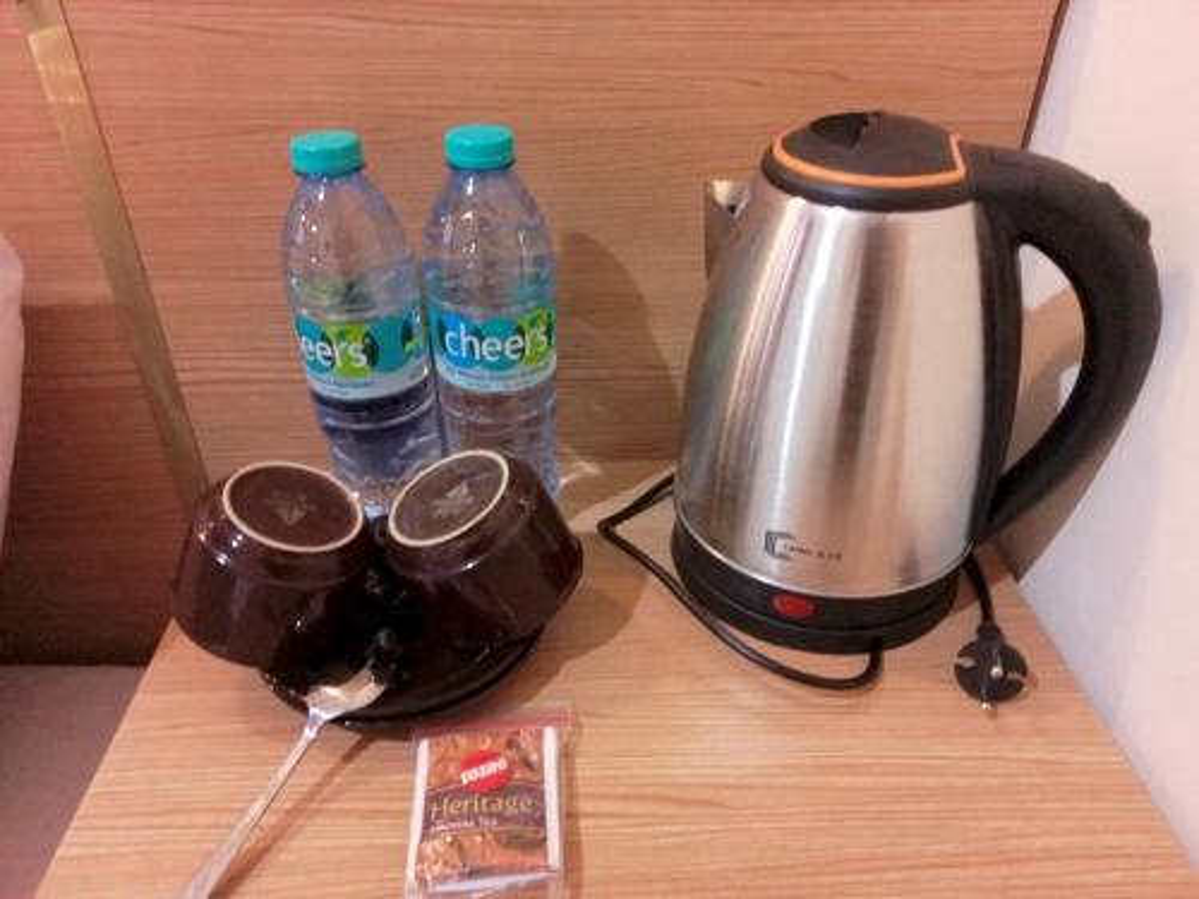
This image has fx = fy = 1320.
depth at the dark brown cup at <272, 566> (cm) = 51.6
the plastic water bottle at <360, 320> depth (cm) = 64.2
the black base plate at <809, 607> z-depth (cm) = 58.2
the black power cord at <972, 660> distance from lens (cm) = 58.3
